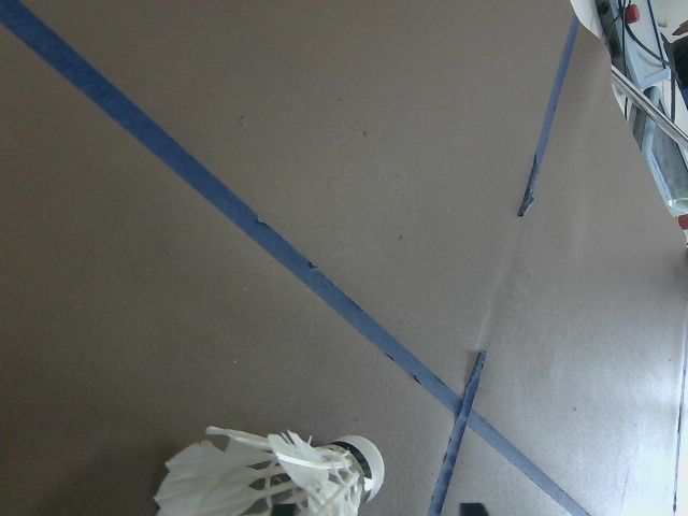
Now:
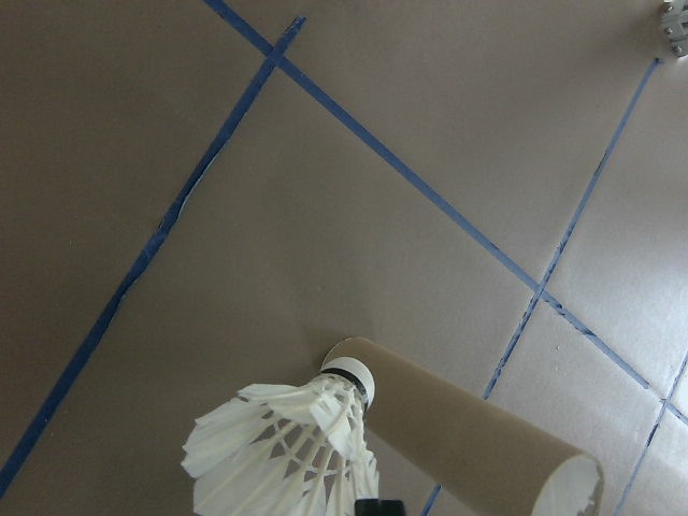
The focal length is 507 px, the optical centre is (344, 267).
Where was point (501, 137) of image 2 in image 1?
[624, 425]
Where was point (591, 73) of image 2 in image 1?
[661, 332]
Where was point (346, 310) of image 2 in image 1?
out of view
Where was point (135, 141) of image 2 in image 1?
out of view
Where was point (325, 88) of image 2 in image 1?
[504, 434]
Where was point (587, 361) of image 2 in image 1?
out of view
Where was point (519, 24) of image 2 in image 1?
[618, 301]
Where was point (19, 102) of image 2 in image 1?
out of view
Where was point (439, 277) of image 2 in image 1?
out of view
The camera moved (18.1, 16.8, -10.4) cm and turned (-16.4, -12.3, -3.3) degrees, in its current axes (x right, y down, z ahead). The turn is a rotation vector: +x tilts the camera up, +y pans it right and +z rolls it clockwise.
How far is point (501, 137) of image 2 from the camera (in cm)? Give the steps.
Same point in image 1: (624, 425)
Lens distortion: small
Corrected for the turn = (624, 425) rotated by (16.4, 12.3, 3.3) degrees = (759, 307)
Disparity in x = 759 - 501 = 258 px
Pixels from centre = 759 - 344 = 415 px
Depth = (focal length * move right - pixels from centre * move ahead) / disparity = (507 * 18.1 - 415 * (-10.4)) / 258 = (9176.7 - (-4316)) / 258 = 13492.7 / 258 = 52.3 cm
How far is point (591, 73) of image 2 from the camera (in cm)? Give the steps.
Same point in image 1: (661, 332)
Lens distortion: small
Corrected for the turn = (661, 332) rotated by (16.4, 12.3, 3.3) degrees = (838, 209)
Disparity in x = 838 - 591 = 247 px
Pixels from centre = 838 - 344 = 494 px
Depth = (focal length * move right - pixels from centre * move ahead) / disparity = (507 * 18.1 - 494 * (-10.4)) / 247 = (9176.7 - (-5137.6)) / 247 = 14314.3 / 247 = 58.0 cm
